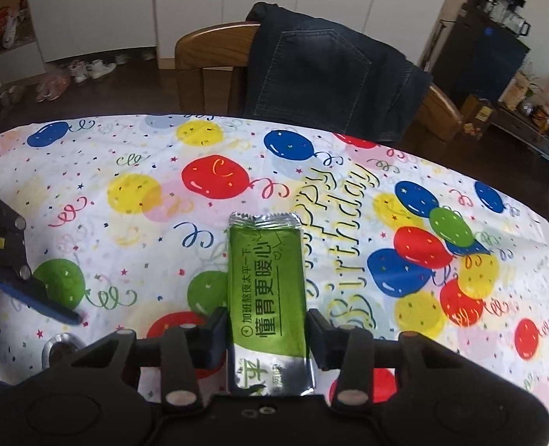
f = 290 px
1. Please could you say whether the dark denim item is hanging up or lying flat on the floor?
Draped over the chair back
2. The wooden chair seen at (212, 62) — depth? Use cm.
39.9
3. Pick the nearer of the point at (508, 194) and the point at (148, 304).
point at (148, 304)
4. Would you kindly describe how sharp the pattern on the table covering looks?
Fairly clear, slightly soft
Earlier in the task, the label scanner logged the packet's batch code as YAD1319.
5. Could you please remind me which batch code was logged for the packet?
The batch code logged for the packet was YAD1319.
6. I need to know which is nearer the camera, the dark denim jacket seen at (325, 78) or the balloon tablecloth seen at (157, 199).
balloon tablecloth
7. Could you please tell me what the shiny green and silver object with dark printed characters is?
It is a sealed foil packet with Chinese writing on it.
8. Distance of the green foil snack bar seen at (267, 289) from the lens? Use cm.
14.3
